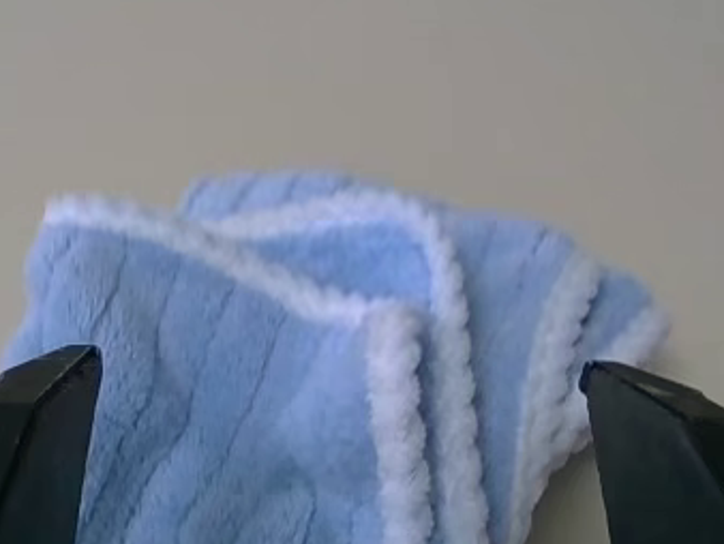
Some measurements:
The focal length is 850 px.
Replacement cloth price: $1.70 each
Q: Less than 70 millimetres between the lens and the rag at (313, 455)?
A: No.
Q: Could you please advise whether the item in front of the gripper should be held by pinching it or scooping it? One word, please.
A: Pinching
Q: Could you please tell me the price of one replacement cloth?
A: One replacement cloth costs $1.70.
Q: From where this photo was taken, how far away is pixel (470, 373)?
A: About 150 millimetres.
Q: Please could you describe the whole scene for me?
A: A soft blue cloth with fluffy white edging lies loosely folded on a plain, greyish-beige surface. Two dark gripper fingers reach in from the lower left and lower right edges of the view.
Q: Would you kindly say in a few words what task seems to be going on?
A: Picking up or folding a cloth
